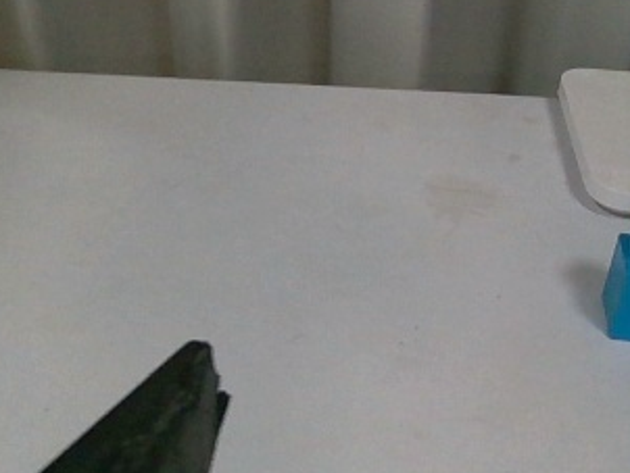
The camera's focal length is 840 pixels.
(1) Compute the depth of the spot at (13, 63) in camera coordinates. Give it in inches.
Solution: 26.0 inches
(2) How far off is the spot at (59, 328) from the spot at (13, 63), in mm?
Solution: 350 millimeters
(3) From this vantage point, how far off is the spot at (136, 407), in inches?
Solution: 3.4 inches
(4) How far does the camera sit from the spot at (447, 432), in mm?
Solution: 326 millimeters
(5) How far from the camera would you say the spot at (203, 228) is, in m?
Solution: 0.443 meters
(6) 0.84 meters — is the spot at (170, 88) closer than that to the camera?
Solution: yes
